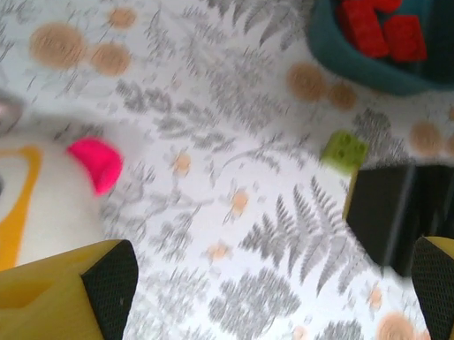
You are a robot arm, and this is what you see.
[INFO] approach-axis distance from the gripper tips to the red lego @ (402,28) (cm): 29.5
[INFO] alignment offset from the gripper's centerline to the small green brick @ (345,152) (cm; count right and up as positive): (6.9, -8.4)
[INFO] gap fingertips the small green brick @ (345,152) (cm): 22.9
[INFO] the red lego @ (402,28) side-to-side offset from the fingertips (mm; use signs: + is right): 137
